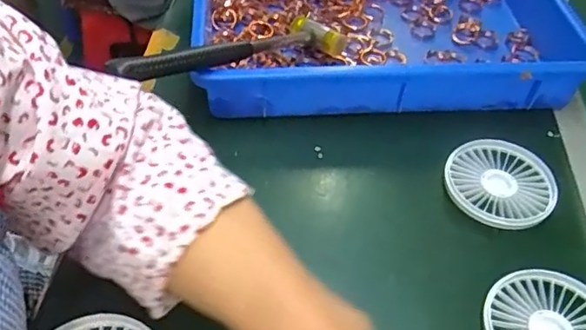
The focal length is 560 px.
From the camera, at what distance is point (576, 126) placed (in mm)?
524

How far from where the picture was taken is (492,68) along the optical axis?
1.549ft

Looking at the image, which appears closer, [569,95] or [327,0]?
[569,95]

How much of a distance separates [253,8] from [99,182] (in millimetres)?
357

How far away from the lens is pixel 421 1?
0.64 metres

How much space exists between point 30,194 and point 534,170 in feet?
1.27

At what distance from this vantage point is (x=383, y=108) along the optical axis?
1.698 feet

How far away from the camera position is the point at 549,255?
441mm

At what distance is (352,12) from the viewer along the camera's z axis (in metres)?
0.61

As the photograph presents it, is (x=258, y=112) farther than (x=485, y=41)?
No

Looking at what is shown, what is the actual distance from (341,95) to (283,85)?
53mm

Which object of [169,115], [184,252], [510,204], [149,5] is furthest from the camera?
[149,5]

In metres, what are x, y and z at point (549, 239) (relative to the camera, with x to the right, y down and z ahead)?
(0.208, 0.060, 0.452)

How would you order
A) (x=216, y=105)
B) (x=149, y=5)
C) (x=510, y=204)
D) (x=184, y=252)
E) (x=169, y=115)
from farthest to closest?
(x=149, y=5)
(x=216, y=105)
(x=510, y=204)
(x=169, y=115)
(x=184, y=252)

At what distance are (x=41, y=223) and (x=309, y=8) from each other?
393 mm

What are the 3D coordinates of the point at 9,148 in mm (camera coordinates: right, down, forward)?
(-135, -8, 264)

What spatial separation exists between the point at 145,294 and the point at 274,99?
22.8 cm

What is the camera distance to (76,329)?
36.8cm

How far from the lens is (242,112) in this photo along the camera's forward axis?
0.51 metres

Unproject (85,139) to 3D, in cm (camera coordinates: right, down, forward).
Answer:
(-10.6, -1.3, 28.4)

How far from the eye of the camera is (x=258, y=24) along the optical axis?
578 millimetres

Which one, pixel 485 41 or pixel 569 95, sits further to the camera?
pixel 485 41

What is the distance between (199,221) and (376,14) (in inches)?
15.43
